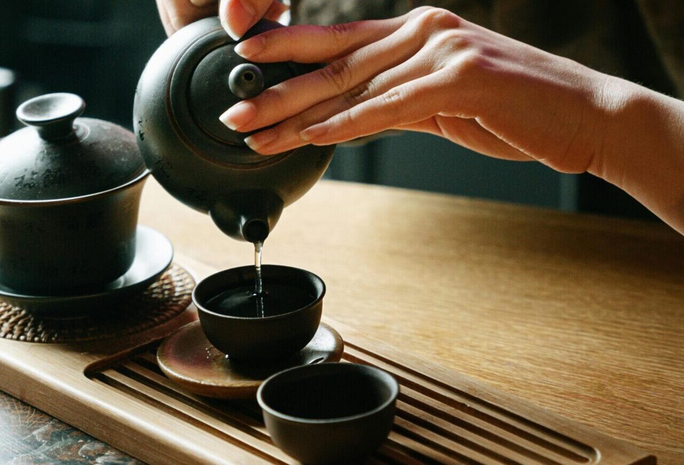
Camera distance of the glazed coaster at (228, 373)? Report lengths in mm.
About 567 millimeters.
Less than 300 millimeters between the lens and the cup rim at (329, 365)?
No
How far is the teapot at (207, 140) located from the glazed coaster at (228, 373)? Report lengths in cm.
Close to 11.5 centimeters.
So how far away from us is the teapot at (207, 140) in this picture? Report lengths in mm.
Depth: 574 millimeters.
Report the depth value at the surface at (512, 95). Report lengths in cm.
Around 60.5 centimeters.
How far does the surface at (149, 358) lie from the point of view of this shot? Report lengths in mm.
623 millimeters or so.
